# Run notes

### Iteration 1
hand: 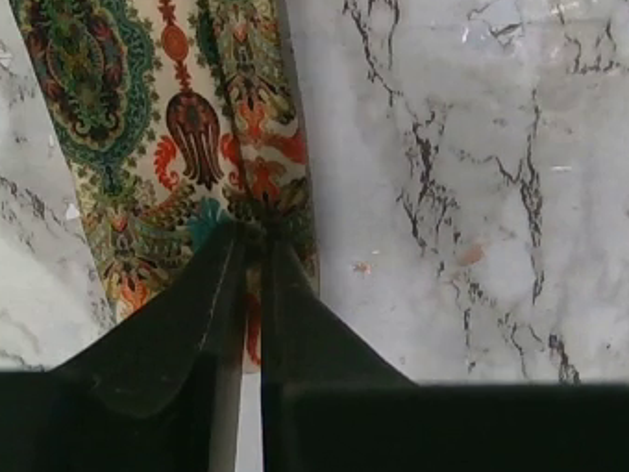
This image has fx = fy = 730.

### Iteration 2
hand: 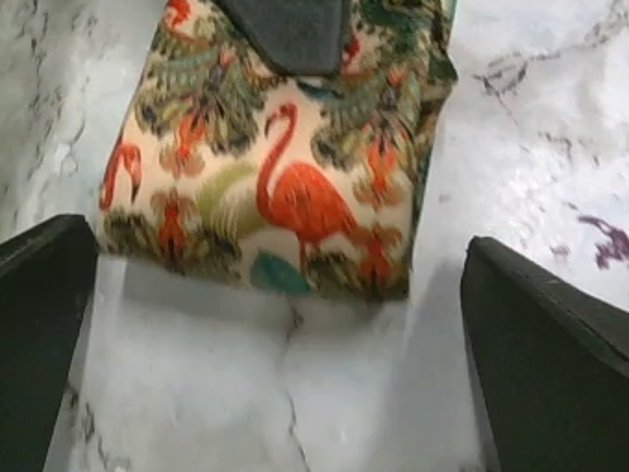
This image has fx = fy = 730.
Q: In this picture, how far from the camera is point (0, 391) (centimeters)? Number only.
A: 11.0
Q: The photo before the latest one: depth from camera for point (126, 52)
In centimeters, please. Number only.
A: 13.0
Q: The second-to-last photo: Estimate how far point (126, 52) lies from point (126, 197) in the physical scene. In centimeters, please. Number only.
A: 3.0
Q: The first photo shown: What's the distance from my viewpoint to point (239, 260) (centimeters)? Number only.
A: 13.0
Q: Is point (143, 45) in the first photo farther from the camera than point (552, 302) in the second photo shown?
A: yes
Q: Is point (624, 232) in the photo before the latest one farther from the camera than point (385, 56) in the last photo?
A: yes
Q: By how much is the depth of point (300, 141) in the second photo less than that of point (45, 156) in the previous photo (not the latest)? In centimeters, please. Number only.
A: 2.6
